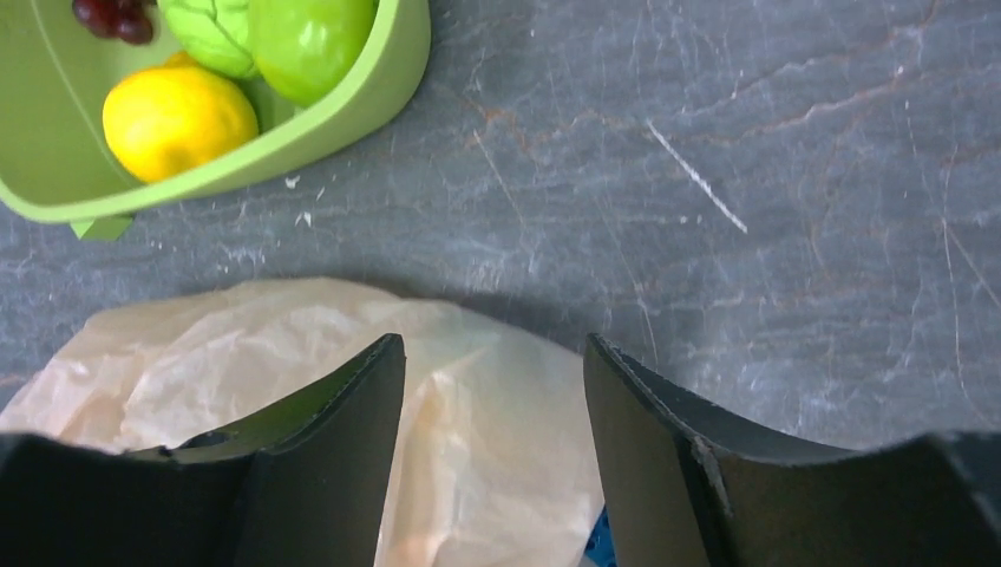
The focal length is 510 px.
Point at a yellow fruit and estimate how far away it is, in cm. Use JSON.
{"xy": [178, 118], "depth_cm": 26.1}
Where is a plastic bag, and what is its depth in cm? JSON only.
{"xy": [175, 365], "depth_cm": 23.1}
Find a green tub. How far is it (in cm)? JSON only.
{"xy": [67, 183], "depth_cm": 29.8}
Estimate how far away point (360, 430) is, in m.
0.099
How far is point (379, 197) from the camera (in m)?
0.292
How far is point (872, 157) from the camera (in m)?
0.216
